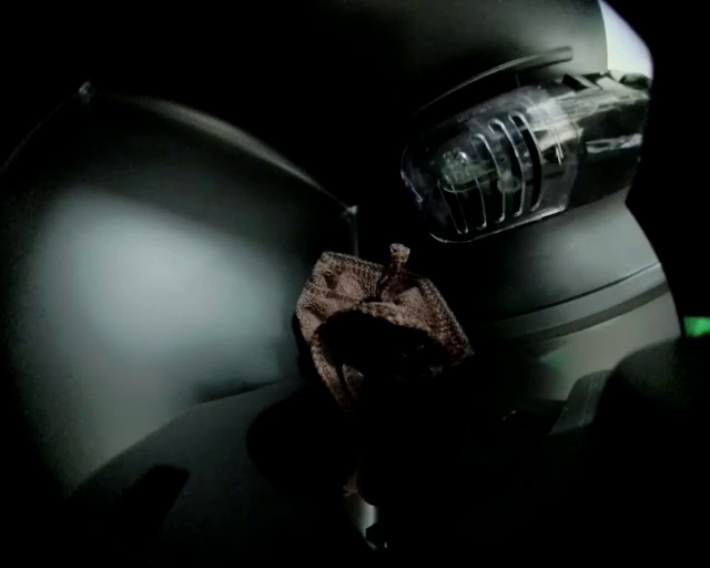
[request] How far into the scene is the spot at x=199, y=293, counting from the camera?
[reply] 2.8 inches
